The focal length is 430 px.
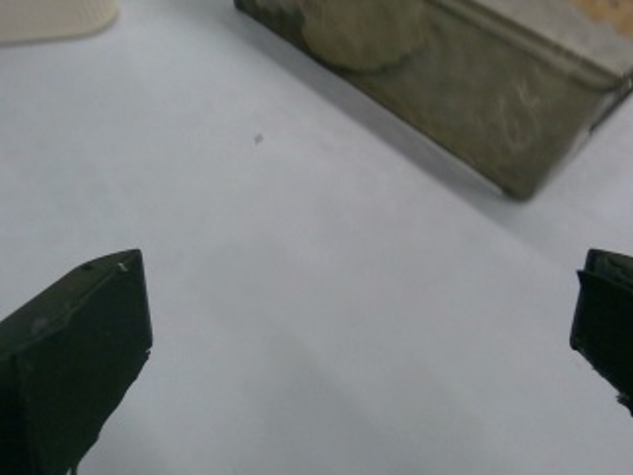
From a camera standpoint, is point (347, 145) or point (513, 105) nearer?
point (513, 105)

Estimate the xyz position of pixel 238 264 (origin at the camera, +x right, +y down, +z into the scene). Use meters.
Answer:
(-0.038, 0.013, 0.209)

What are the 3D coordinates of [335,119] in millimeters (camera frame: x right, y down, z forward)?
(12, -72, 262)

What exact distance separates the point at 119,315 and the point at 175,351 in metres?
0.120

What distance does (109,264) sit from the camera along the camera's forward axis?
0.076 metres

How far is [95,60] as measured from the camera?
289mm

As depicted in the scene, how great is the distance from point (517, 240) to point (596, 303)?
0.150 meters

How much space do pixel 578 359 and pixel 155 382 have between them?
7.22 inches

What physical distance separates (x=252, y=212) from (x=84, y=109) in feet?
0.435

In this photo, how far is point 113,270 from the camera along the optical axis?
0.074m

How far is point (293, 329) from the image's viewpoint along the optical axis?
0.632ft

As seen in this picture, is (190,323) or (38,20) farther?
(38,20)

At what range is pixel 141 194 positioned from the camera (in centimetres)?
23.0

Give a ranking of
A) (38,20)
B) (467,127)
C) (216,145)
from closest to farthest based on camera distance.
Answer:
(467,127) → (216,145) → (38,20)

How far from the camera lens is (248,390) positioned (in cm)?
17.9

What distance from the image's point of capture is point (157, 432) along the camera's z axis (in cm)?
17.0

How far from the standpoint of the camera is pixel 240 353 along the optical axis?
0.612ft
